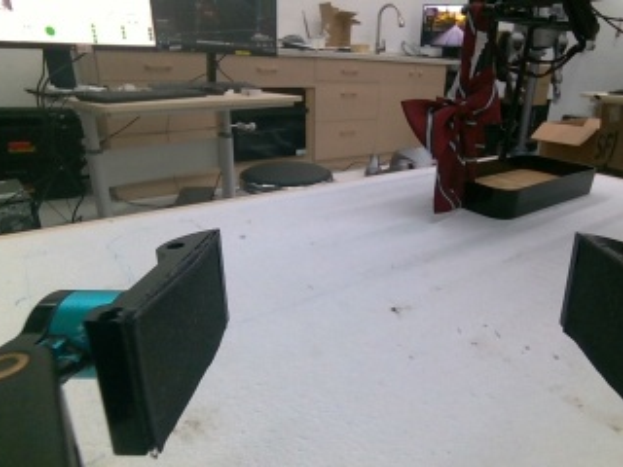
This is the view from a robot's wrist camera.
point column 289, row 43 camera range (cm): 273.3
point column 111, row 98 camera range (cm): 129.7
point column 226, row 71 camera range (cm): 242.2
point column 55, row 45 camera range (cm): 140.9
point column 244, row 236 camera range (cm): 35.0
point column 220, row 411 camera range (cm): 17.6
